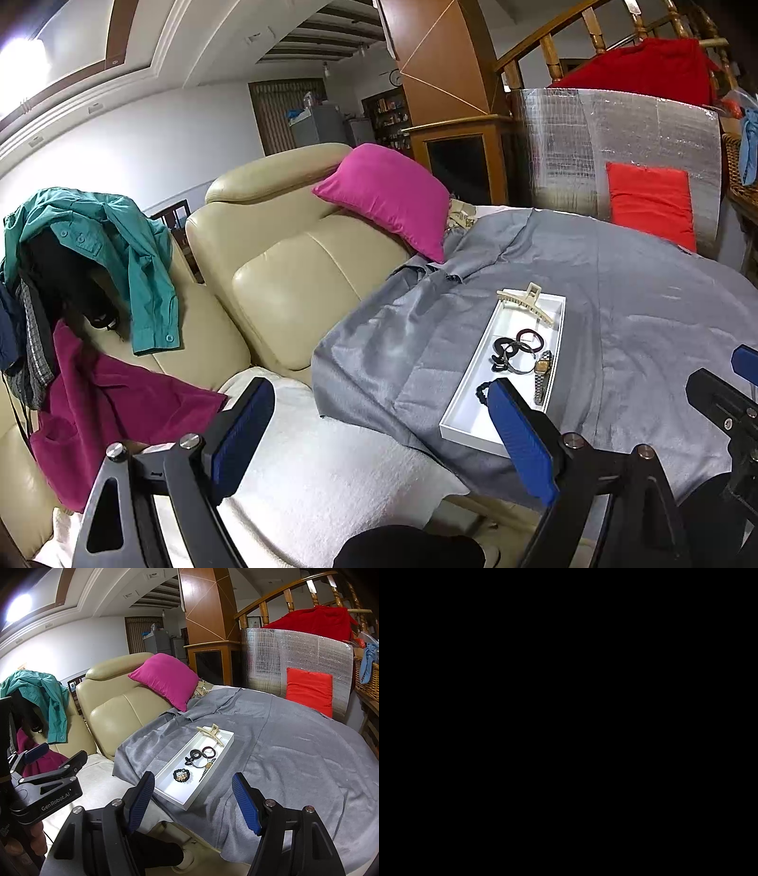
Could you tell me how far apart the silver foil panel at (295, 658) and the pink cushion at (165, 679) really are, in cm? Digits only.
101.5
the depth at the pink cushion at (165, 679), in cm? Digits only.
77.7
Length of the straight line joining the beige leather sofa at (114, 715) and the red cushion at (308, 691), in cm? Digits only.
126.9
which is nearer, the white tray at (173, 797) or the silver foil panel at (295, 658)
white tray
